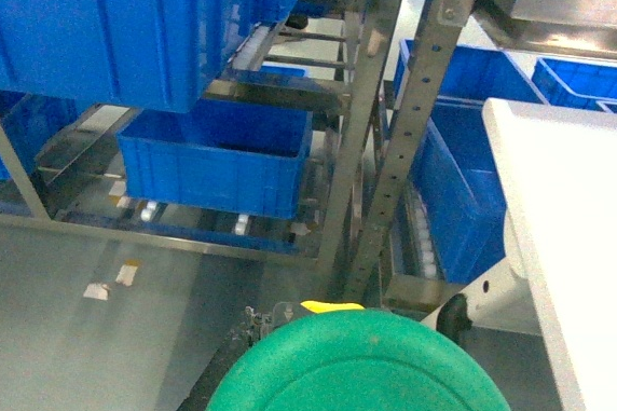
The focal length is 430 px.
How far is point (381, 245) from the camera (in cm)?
94.7
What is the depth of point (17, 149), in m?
0.858
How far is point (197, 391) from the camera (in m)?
0.070
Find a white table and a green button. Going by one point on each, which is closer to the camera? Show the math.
White table: pixel (564, 228), depth ≈ 39.7 cm
Green button: pixel (362, 400), depth ≈ 6.2 cm
Comparison: 6.2 < 39.7
Closer to the camera: green button
